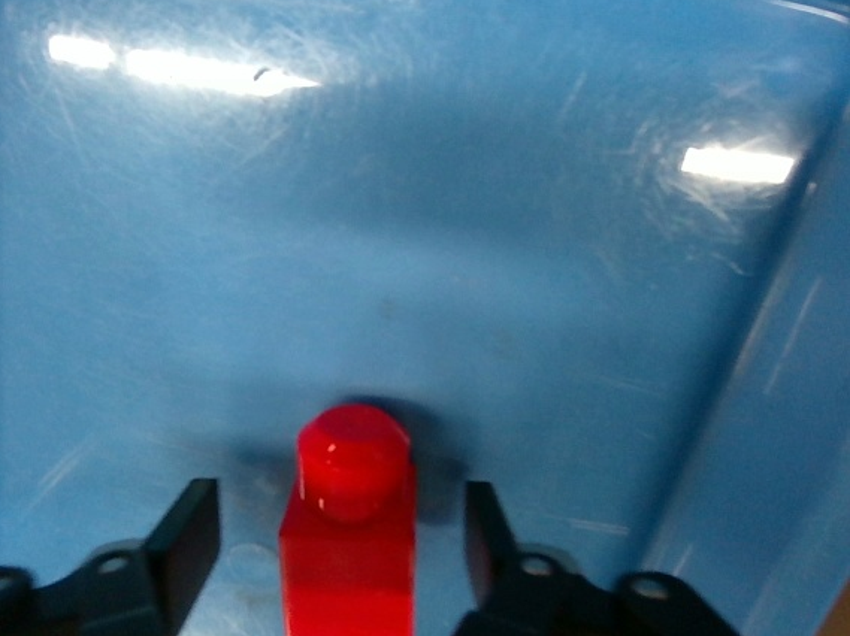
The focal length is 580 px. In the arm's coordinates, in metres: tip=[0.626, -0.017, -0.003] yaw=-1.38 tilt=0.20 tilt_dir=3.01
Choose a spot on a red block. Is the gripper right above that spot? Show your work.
Red block: pixel (347, 533)
Where the gripper would land: (340, 528)
Offset right in the image ≈ 0.006 m
Offset up in the image ≈ 0.019 m
Image right, in the arm's axes = (cos(yaw), sin(yaw)) = (cos(-1.38), sin(-1.38)) = (0.190, -0.982)
Image up, in the arm's axes = (-sin(yaw), cos(yaw)) = (0.982, 0.190)
Move = offset right × image right + offset up × image up = 0.006 × (0.190, -0.982) + 0.019 × (0.982, 0.190) = (0.020, -0.002) m
New position = tip + move = (0.626, -0.017) + (0.020, -0.002) = (0.646, -0.019) m
Length of the move = √(0.020² + (-0.002)²) = 0.02010 m
Lined up (within 0.02 m)? 0.02010 ≥ 0.02, so no
